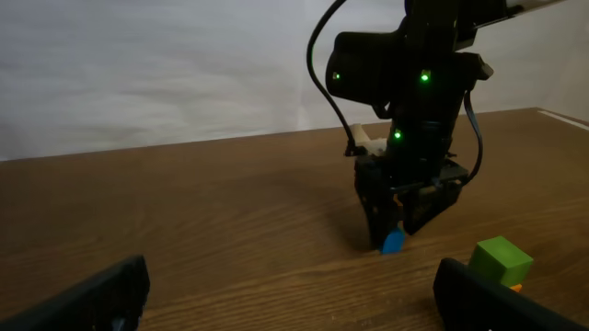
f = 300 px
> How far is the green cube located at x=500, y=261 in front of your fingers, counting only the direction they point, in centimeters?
Roughly 9.2 cm.
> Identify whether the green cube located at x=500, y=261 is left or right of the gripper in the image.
Right.
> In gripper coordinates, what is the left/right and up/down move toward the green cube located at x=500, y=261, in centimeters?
Right: 14.1 cm, down: 7.6 cm.
